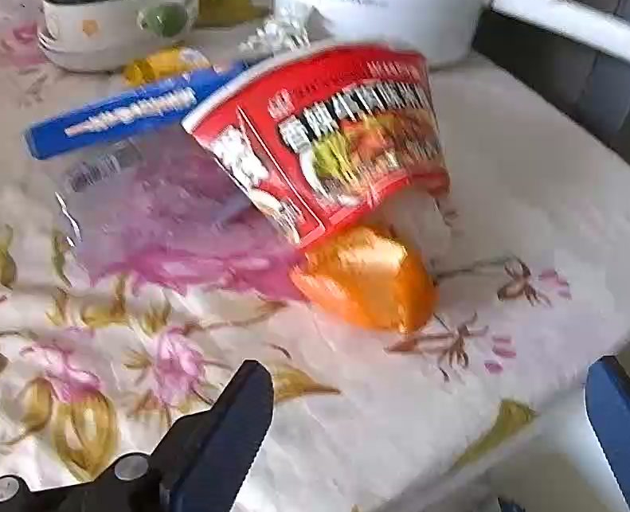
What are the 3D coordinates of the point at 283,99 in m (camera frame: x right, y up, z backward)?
(-0.017, 0.073, -0.224)

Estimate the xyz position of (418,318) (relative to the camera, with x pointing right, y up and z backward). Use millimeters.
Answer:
(50, -30, -234)

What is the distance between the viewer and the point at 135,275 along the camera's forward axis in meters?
0.273

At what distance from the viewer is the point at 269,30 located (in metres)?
0.398

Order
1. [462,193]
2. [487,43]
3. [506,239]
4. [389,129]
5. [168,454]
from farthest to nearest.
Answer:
[487,43], [462,193], [506,239], [389,129], [168,454]

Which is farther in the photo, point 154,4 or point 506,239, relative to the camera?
point 154,4

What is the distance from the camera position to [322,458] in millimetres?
205

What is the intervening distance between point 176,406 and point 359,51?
0.199 m

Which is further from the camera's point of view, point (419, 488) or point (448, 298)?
point (448, 298)

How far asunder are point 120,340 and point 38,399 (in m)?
0.057

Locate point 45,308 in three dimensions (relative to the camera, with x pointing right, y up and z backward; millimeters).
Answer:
(-159, -30, -253)

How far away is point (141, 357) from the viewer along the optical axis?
0.786ft

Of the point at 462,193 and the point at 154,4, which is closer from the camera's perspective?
the point at 462,193

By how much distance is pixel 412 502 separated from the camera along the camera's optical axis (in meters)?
0.204

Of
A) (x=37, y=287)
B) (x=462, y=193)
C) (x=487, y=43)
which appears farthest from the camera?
(x=487, y=43)

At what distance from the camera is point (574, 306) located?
26.5 cm

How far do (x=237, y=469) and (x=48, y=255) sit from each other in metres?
0.245

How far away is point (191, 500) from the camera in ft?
0.251

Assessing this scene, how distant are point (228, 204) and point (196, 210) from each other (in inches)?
0.84

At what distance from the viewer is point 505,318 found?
10.22 inches

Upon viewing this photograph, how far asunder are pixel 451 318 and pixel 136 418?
6.82 inches

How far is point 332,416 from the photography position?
8.65 inches

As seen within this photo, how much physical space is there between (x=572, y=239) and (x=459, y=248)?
88 millimetres
